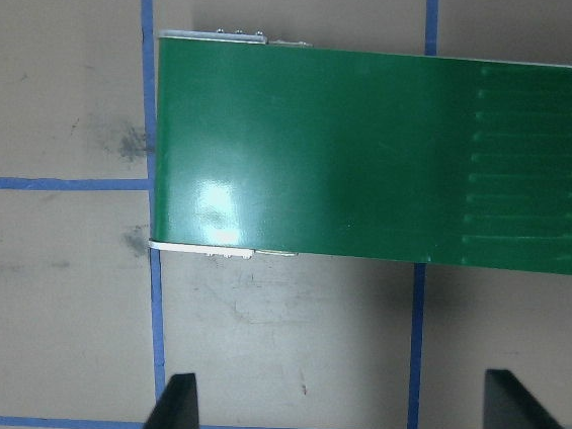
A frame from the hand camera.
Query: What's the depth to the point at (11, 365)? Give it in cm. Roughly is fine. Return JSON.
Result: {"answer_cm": 46}
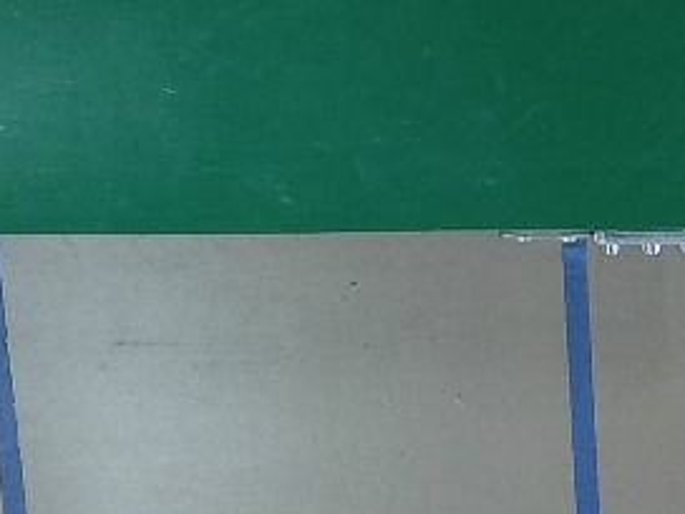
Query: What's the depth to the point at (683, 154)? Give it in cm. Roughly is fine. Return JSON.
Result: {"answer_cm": 40}
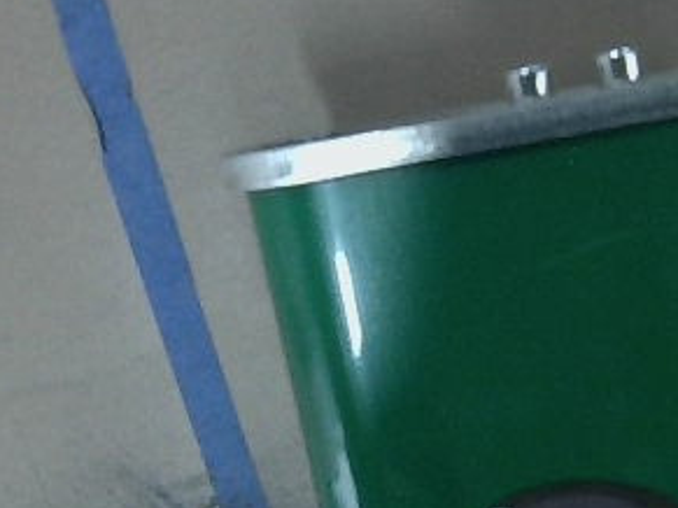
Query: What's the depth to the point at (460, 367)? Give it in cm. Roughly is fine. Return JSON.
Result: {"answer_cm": 16}
